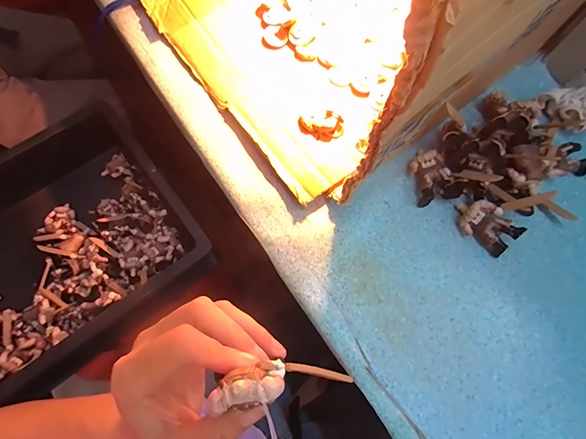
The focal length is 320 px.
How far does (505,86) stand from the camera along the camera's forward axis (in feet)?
1.25

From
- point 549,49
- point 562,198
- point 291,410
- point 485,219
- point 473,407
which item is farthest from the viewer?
point 291,410

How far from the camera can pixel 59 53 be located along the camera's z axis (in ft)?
1.98

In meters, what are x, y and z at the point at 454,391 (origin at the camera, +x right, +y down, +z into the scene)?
(0.140, 0.150, 0.283)

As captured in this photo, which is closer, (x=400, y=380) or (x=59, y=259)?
(x=400, y=380)

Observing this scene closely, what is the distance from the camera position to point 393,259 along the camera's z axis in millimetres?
316

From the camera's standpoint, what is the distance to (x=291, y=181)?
0.33 metres

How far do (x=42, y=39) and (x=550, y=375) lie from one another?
89.0 centimetres

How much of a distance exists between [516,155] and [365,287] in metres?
0.19

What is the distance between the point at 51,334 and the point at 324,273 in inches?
15.77

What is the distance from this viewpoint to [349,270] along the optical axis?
0.31 m

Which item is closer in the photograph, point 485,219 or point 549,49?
point 485,219

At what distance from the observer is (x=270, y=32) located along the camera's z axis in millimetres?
370

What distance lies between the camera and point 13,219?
0.57m

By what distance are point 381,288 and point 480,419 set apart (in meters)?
0.13

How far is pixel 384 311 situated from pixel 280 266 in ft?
0.34

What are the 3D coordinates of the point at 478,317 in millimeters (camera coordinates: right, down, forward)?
(173, 91, 303)

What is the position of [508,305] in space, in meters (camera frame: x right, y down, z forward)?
(0.203, 0.081, 0.306)

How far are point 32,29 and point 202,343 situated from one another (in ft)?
2.48

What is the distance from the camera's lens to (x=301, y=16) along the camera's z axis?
367 millimetres

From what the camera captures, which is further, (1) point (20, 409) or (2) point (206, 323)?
(1) point (20, 409)

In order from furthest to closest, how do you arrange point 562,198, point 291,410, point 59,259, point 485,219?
point 291,410
point 59,259
point 562,198
point 485,219

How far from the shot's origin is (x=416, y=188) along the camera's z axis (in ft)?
1.11
